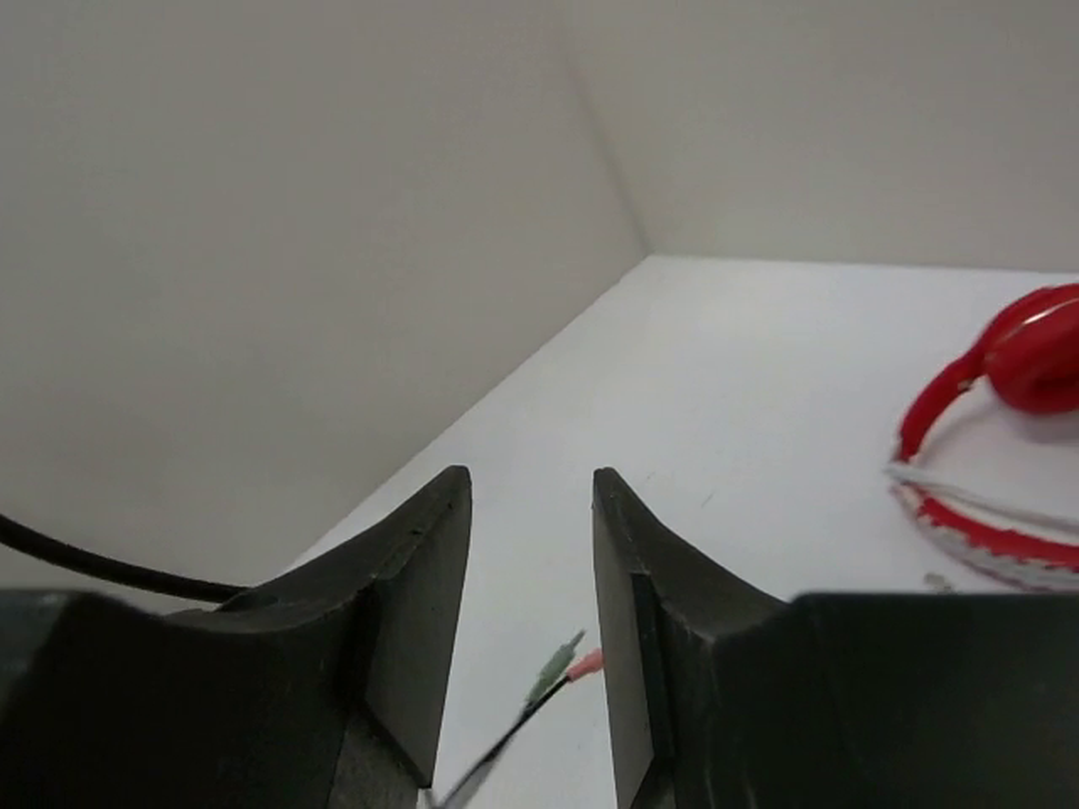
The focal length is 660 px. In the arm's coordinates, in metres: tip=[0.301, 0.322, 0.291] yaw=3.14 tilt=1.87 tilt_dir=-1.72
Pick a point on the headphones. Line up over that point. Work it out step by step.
Headphones: at (1024, 353)
Spot straight below the gripper: below the image
Error right in the image ≈ 0.213 m
Error up in the image ≈ 0.226 m
Image right, in the arm's axes = (cos(yaw), sin(yaw)) = (cos(3.14), sin(3.14)) = (-1.000, 0.002)
Image up, in the arm's axes = (-sin(yaw), cos(yaw)) = (-0.002, -1.000)
Move = error right × image right + error up × image up = 0.213 × (-1.000, 0.002) + 0.226 × (-0.002, -1.000) = (-0.213, -0.226) m
New position = tip + move = (0.301, 0.322) + (-0.213, -0.226) = (0.088, 0.096) m
Distance to move = √((-0.213)² + (-0.226)²) = 0.311 m
Lined up already (within 0.02 m)? 0.311 ≥ 0.02, so no
